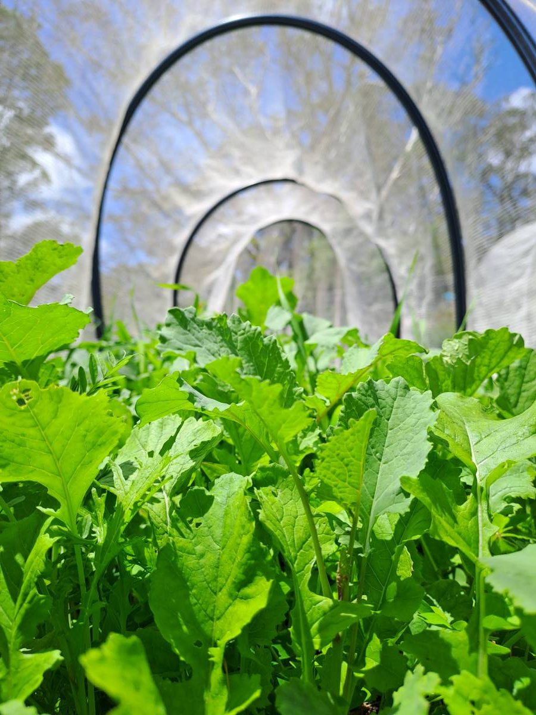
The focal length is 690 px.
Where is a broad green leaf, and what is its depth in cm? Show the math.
Position in the image: (301, 564)
Edges: (278, 484), (326, 644)
Size in the image = √((326 − 278)² + (644 − 484)²) = 167 px
Physical size ≈ 10.3 cm
Depth = focal length × physical size / size in the image = 690 × 10.3 / 167 = 42.6 cm
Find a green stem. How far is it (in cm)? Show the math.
Position in the image: (480, 583)
Edges: (477, 472), (482, 676)
Size in the image = √((482 − 477)² + (676 − 472)²) = 204 px
Physical size ≈ 12.3 cm
Depth = focal length × physical size / size in the image = 690 × 12.3 / 204 = 41.6 cm
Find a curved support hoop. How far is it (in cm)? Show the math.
Position in the image: (360, 55)
Edges: (131, 100), (440, 158)
Size in the image = √((440 − 131)² + (158 − 100)²) = 314 px
Physical size ≈ 86.3 cm
Depth = focal length × physical size / size in the image = 690 × 86.3 / 314 = 189.6 cm
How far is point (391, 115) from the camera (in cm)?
219.9
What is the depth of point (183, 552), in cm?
42.8
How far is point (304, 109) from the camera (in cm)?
240.7
